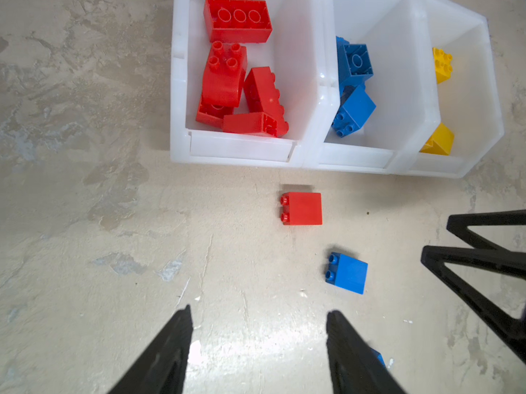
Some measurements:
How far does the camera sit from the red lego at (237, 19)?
approximately 23.9 cm
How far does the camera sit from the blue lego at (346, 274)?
approximately 25.7 cm
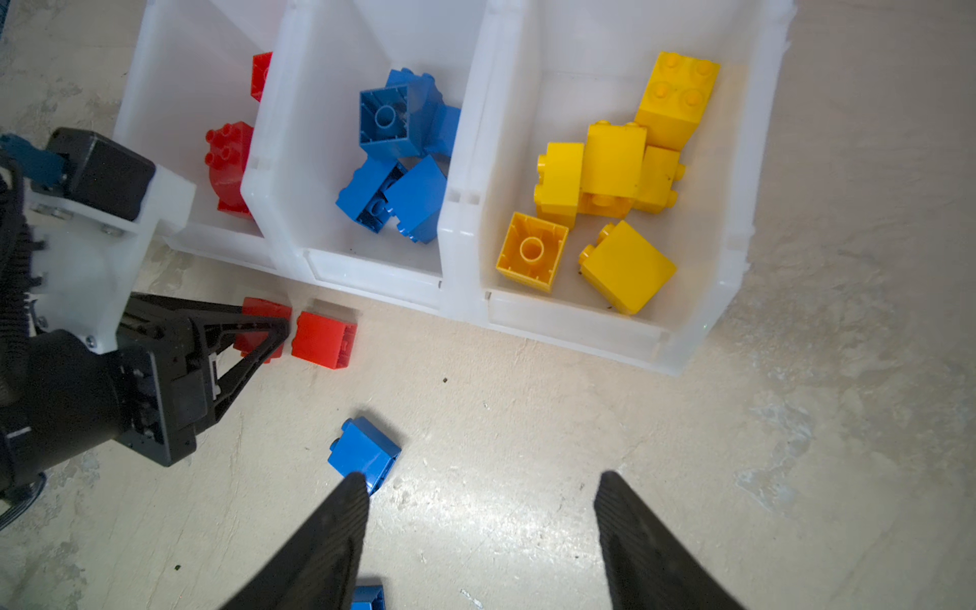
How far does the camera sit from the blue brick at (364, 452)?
approximately 23.3 cm
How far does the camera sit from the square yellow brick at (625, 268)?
approximately 18.7 cm
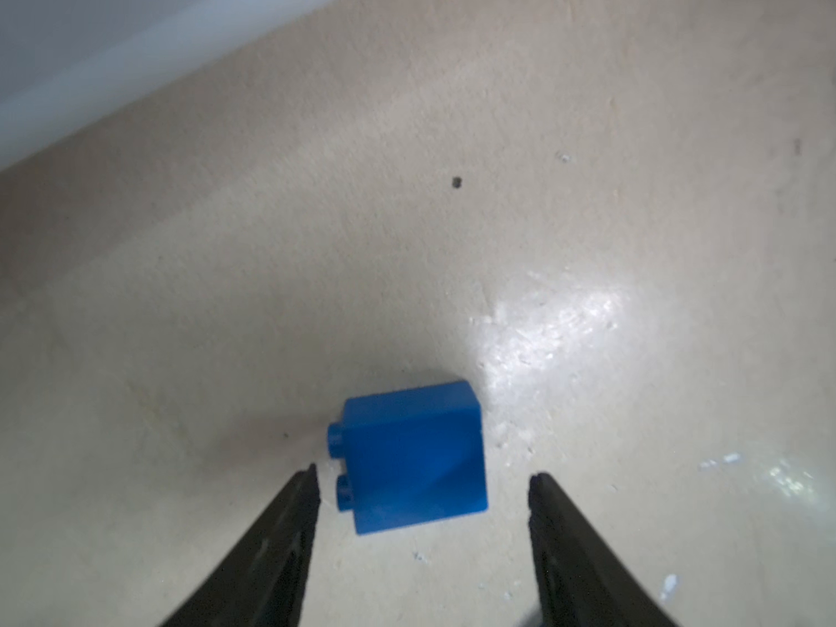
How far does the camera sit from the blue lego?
approximately 10.1 cm
